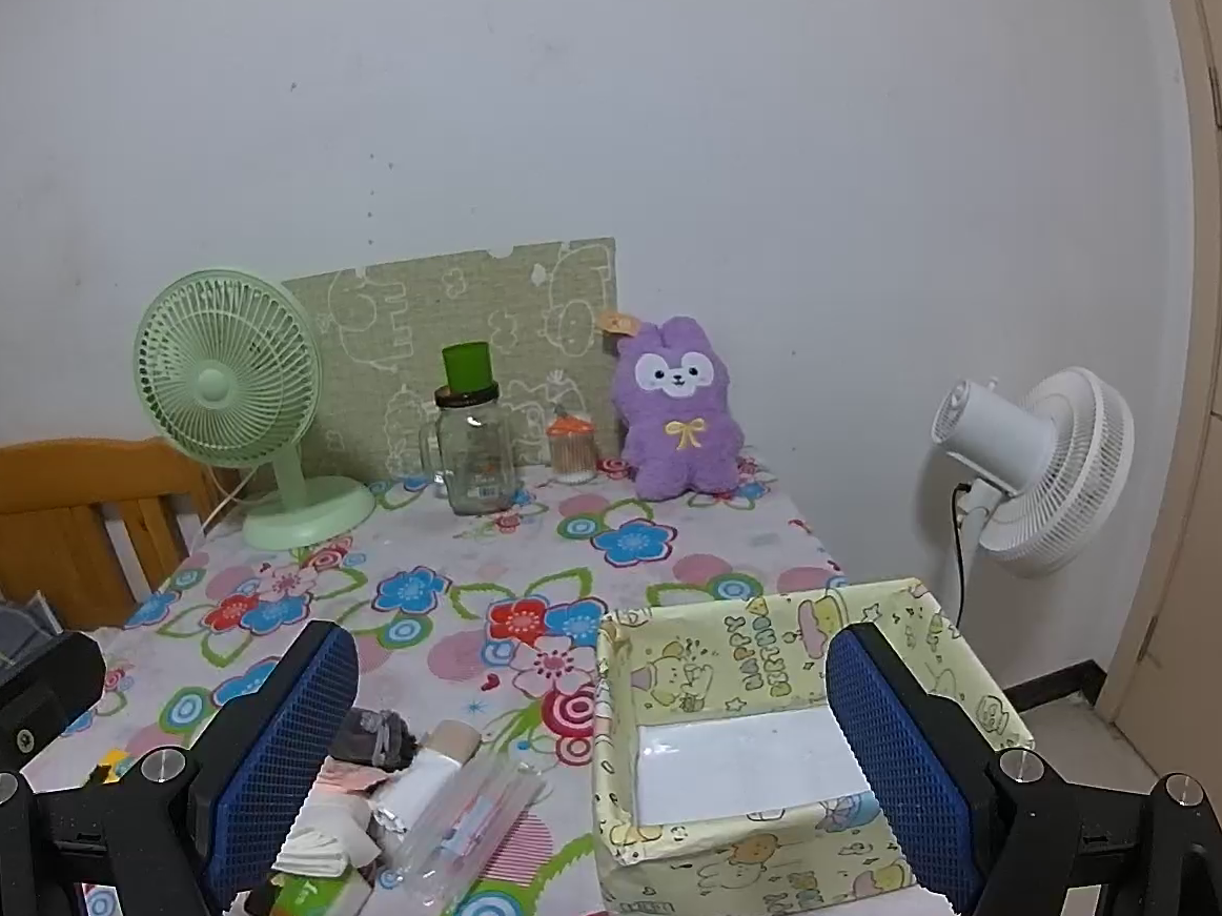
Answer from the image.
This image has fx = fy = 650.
[request] Would the left arm have the shorter reach to the green desk fan at (224, 347), if arms stood at the photo's left and right edges?
[reply] Yes
[request] Scanning the photo from the right edge inward, does the green desk fan at (224, 347) show up earlier than the white fan at (1054, 456)?
[reply] No
[request] Which direction word would mislead someone about where the white fan at (1054, 456) is relative to the purple plush bunny, left or right?
[reply] Left
